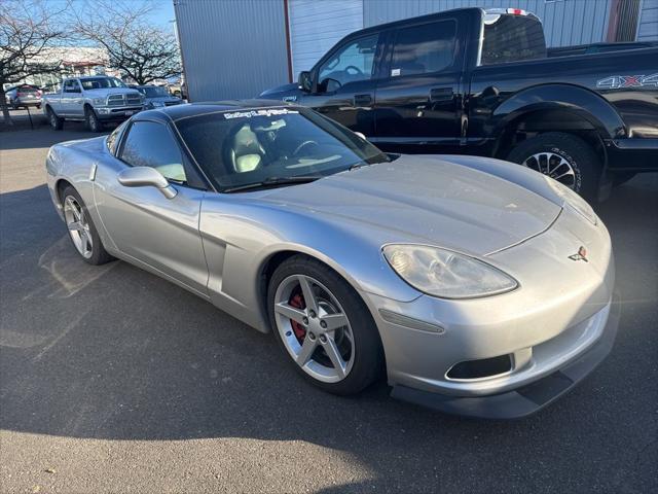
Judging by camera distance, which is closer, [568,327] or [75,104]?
[568,327]

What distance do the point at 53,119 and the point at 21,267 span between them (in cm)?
1822

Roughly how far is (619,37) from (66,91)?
1789 cm

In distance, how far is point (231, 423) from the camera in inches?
93.4

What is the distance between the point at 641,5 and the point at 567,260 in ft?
30.8

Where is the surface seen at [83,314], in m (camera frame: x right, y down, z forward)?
(-1.77, 0.49, 3.57)

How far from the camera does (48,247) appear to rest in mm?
5059

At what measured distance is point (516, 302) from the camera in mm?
1946

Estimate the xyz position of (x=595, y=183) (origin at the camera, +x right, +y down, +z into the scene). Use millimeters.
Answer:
(2329, -552, 4316)

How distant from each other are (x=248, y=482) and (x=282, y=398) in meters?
0.52

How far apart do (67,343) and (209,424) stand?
1402mm

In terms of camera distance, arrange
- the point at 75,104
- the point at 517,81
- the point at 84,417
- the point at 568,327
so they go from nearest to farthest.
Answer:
the point at 568,327 → the point at 84,417 → the point at 517,81 → the point at 75,104

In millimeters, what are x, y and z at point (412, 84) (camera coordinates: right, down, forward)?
(893, -1726, 5270)

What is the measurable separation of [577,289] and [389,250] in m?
0.81

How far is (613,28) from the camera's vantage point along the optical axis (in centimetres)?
923

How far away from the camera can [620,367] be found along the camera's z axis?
2.56 meters

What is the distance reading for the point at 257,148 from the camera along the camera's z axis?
3.25m

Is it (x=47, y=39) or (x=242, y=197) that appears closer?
(x=242, y=197)

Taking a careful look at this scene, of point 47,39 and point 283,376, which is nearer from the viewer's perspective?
point 283,376

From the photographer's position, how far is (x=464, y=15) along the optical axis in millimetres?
5062

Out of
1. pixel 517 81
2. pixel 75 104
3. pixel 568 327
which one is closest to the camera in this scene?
pixel 568 327

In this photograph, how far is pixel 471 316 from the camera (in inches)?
75.2

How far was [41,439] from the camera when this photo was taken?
7.75ft
